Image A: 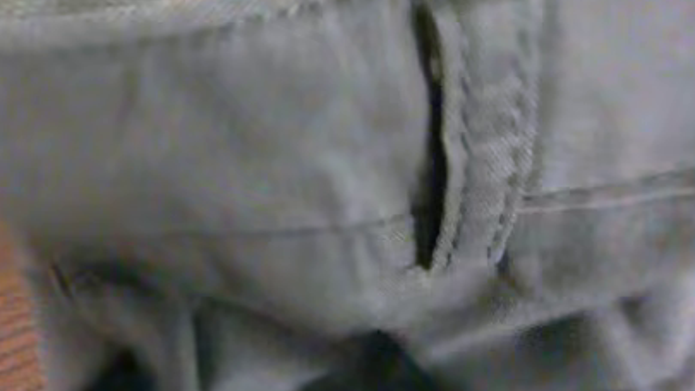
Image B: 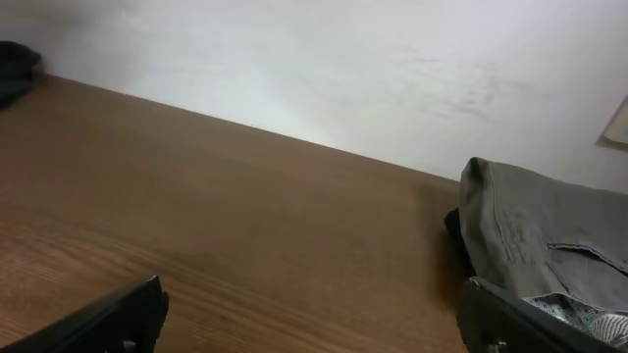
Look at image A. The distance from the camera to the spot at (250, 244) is 0.11 m.
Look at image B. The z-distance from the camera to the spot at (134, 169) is 0.45 m.
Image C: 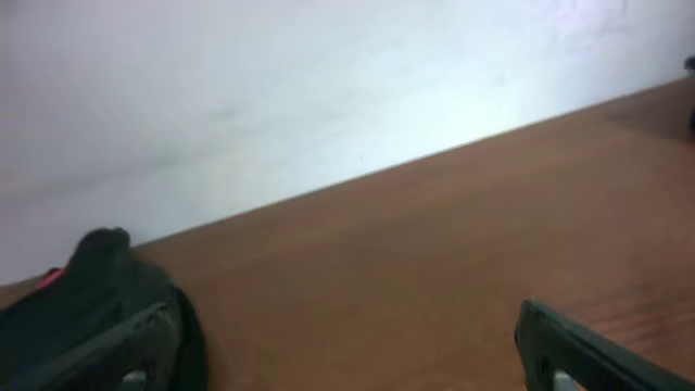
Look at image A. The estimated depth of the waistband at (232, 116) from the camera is 0.11 m.
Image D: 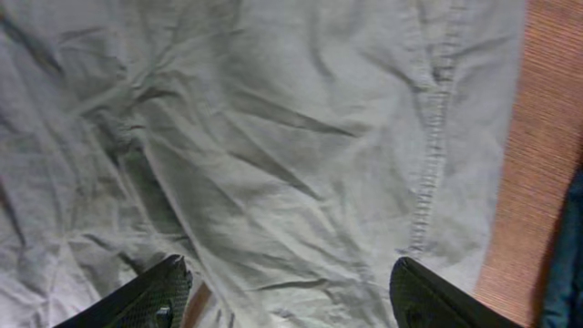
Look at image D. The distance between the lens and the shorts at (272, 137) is 0.26 m.
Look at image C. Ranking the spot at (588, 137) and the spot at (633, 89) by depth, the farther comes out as the spot at (633, 89).
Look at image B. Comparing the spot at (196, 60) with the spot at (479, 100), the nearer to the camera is the spot at (479, 100).
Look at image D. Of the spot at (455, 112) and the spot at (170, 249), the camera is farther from the spot at (170, 249).
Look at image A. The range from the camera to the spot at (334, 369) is 0.12 m.
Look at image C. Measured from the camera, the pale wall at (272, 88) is 0.54 m away.
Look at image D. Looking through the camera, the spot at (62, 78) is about 0.26 m away.
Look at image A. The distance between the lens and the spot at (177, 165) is 0.11 m.
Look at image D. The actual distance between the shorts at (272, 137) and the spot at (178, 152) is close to 0.09 m.
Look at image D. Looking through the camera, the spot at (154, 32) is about 0.25 m away.
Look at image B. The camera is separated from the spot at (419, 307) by 0.32 m.
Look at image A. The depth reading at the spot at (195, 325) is 0.11 m.
